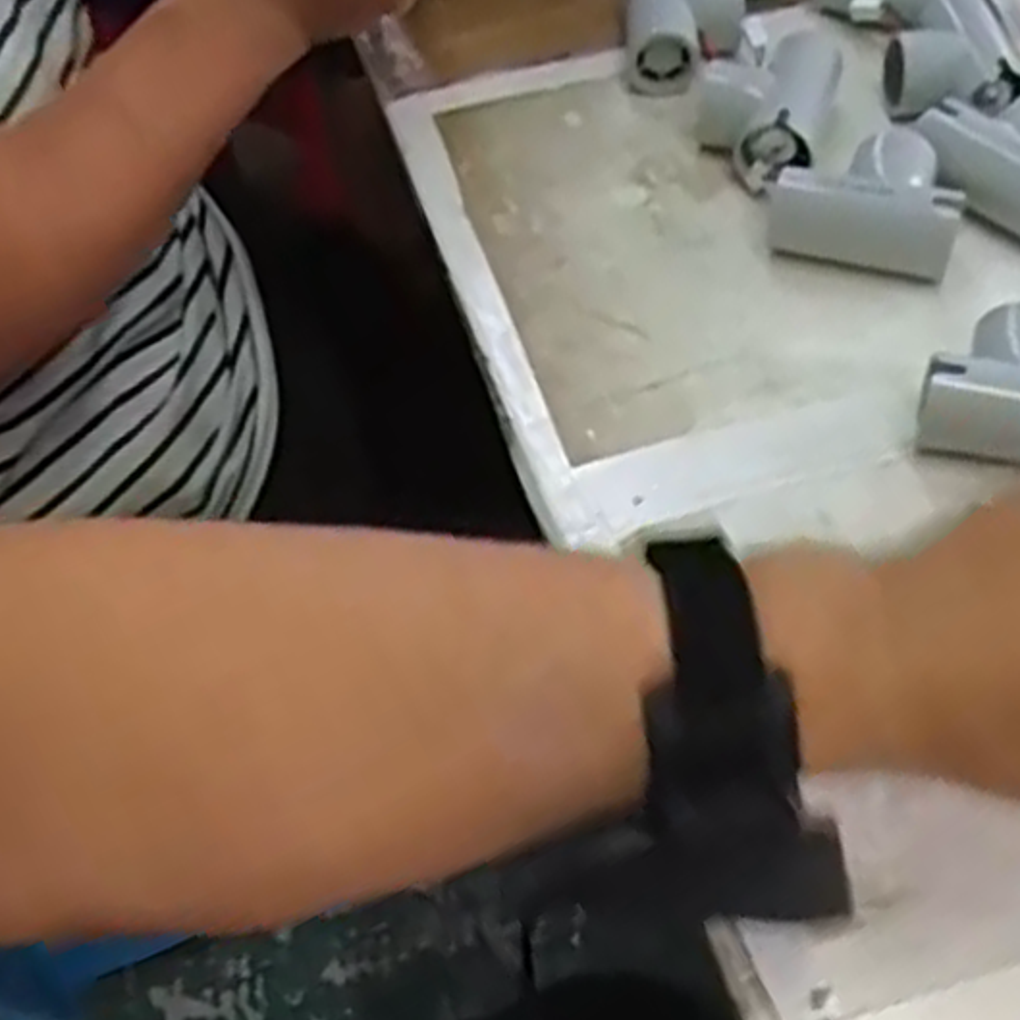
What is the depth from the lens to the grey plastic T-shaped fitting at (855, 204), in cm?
56.2
